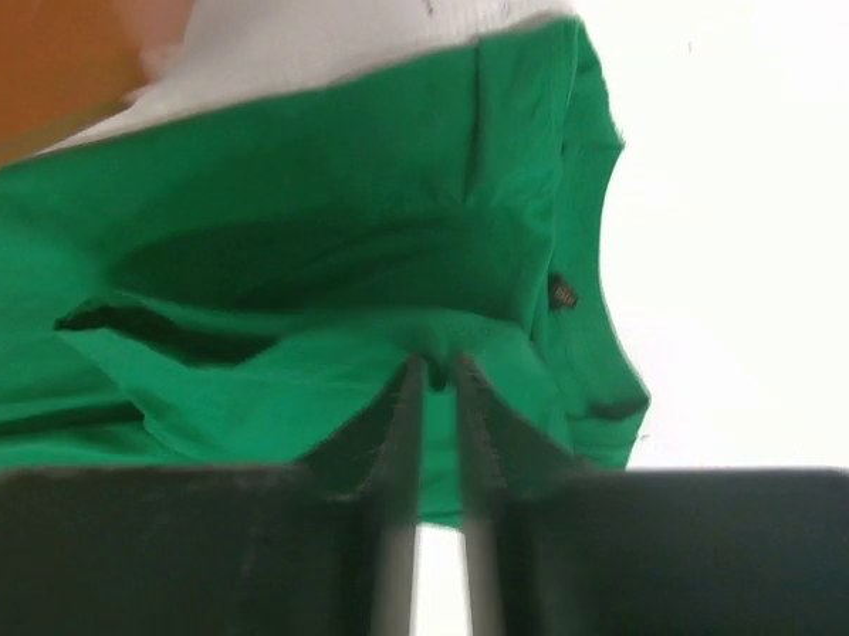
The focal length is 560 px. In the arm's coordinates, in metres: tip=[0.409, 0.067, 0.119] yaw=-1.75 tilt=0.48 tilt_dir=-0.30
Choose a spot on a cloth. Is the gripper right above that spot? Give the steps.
Cloth: at (215, 280)
Where the gripper would land: (424, 252)
Offset right in the image ≈ -0.091 m
Offset up in the image ≈ -0.011 m
Image right, in the arm's axes = (cos(yaw), sin(yaw)) = (cos(-1.75), sin(-1.75)) = (-0.178, -0.984)
Image up, in the arm's axes = (-sin(yaw), cos(yaw)) = (0.984, -0.178)
Move = offset right × image right + offset up × image up = -0.091 × (-0.178, -0.984) + (-0.011) × (0.984, -0.178) = (0.005, 0.092) m
New position = tip + move = (0.409, 0.067) + (0.005, 0.092) = (0.414, 0.159) m
Length of the move = √(0.005² + 0.092²) = 0.092 m
Lined up (within 0.02 m)? 0.092 ≥ 0.02, so no
